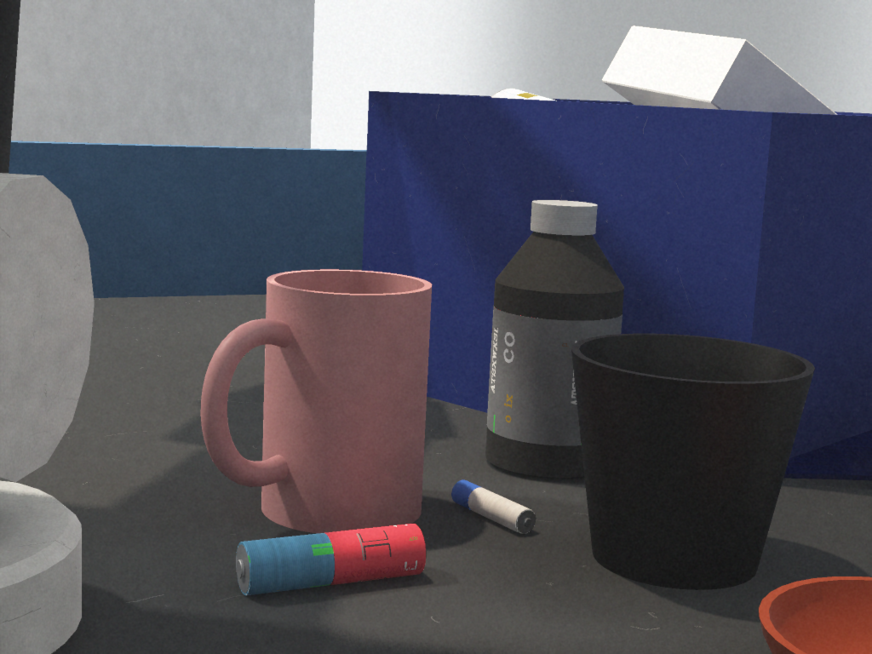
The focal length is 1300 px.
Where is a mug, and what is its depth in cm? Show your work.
Pixel: (331, 399)
Edges: (202, 395), (426, 406)
Size in the image = √((426 − 202)² + (406 − 395)²) = 224 px
Actual size ≈ 9.1 cm
Depth = focal length × actual size / size in the image = 1300 × 9.1 / 224 = 52.8 cm
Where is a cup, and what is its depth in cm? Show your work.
Pixel: (685, 452)
Edges: (581, 450), (784, 473)
Size in the image = √((784 − 581)² + (473 − 450)²) = 204 px
Actual size ≈ 7.3 cm
Depth = focal length × actual size / size in the image = 1300 × 7.3 / 204 = 46.5 cm
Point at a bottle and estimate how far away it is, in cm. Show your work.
Pixel: (541, 335)
Edges: (547, 476), (564, 201)
Size in the image = √((564 − 547)² + (476 − 201)²) = 276 px
Actual size ≈ 12.4 cm
Depth = focal length × actual size / size in the image = 1300 × 12.4 / 276 = 58.4 cm
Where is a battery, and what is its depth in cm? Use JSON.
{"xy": [494, 507], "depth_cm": 52.8}
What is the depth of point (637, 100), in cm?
79.8
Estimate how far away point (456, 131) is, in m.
0.707
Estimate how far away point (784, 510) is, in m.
0.566
